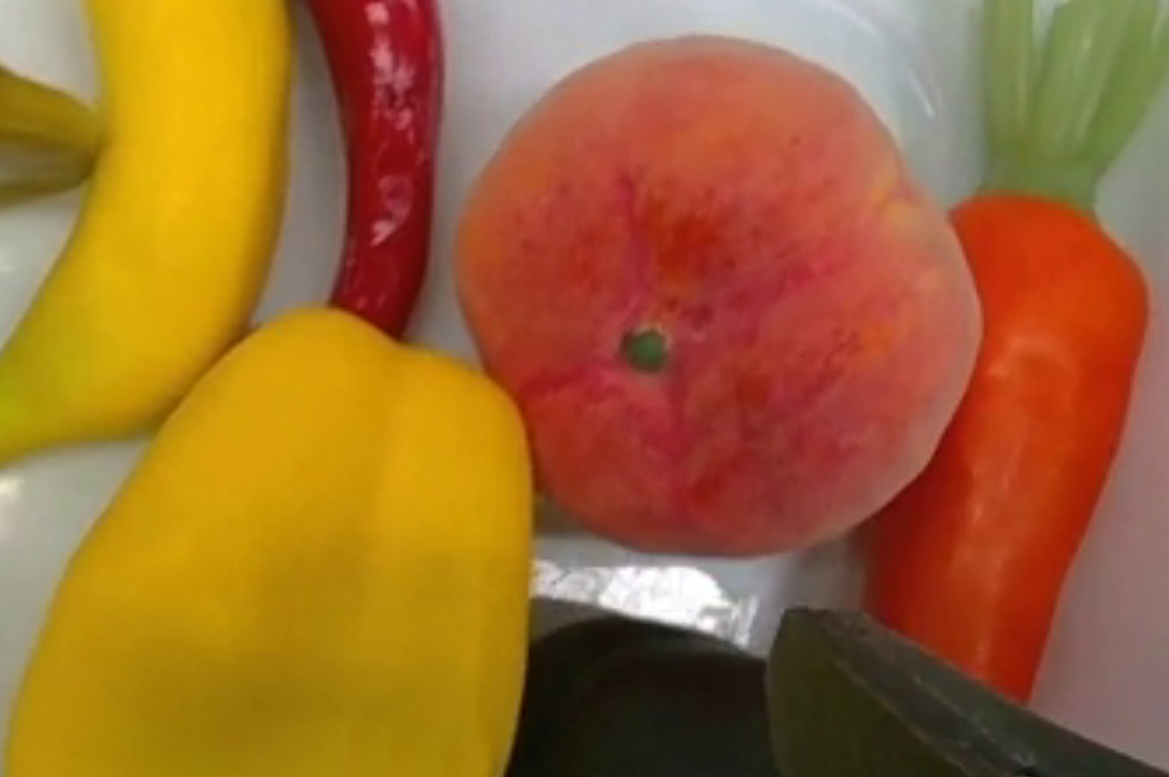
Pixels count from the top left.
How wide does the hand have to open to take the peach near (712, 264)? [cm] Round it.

6 cm or so.

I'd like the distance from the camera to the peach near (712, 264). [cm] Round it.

Estimated at 21 cm.

